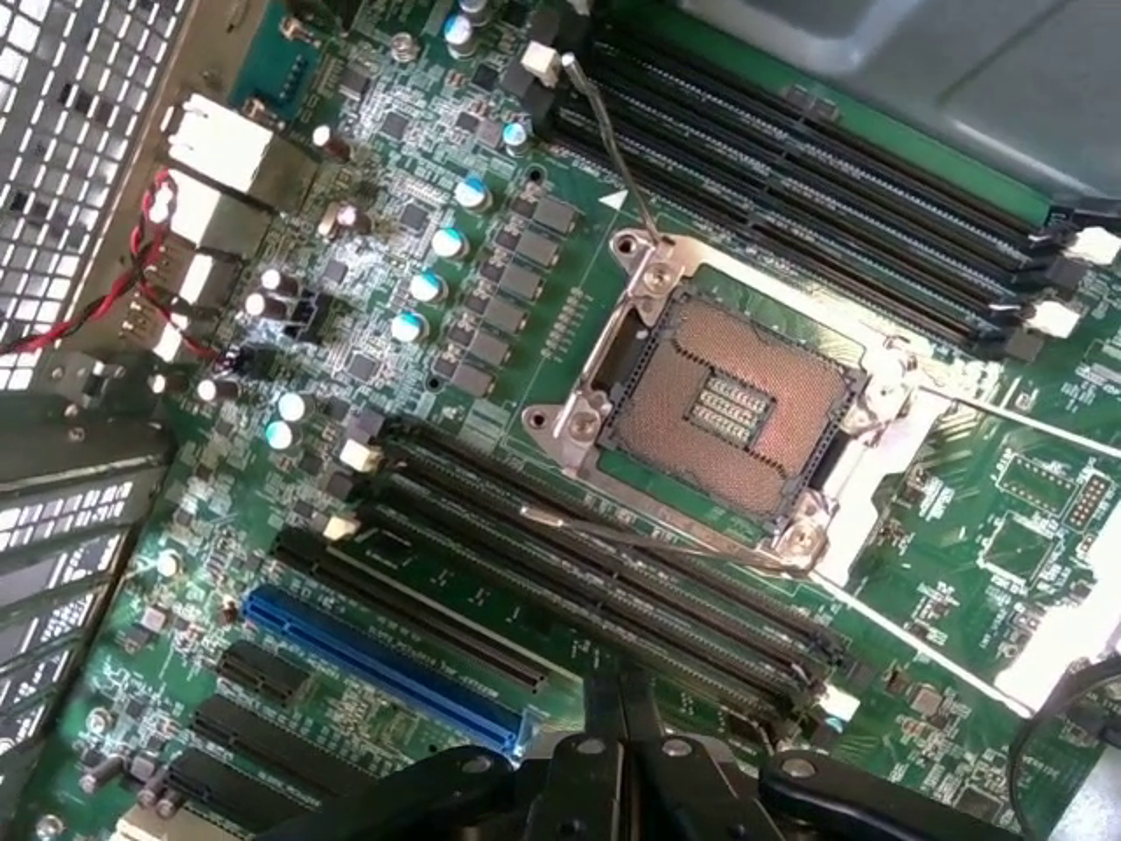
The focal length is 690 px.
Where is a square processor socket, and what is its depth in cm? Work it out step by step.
Location: (729, 407)
Edge pixels: (638, 363), (824, 453)
Span in the image = √((824 − 638)² + (453 − 363)²) = 207 px
Physical span ≈ 5.9 cm
Distance from the camera = focal length × physical span / span in the image = 690 × 5.9 / 207 = 19.7 cm
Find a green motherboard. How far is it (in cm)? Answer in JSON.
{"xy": [990, 524], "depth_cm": 19.7}
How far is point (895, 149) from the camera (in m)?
0.188
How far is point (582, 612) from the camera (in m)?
0.208
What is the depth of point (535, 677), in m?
0.200
